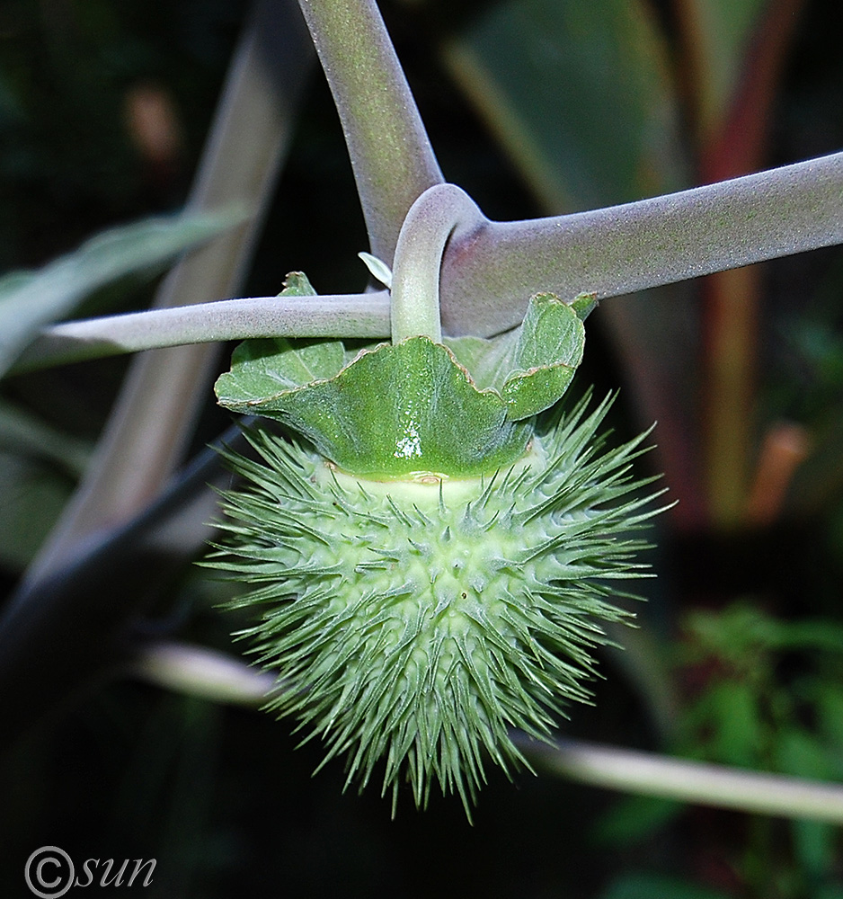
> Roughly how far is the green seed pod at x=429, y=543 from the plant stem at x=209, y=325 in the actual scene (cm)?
3.5
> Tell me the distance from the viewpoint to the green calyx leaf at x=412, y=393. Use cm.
17.3
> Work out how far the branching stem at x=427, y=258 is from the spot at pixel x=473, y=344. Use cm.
2.0
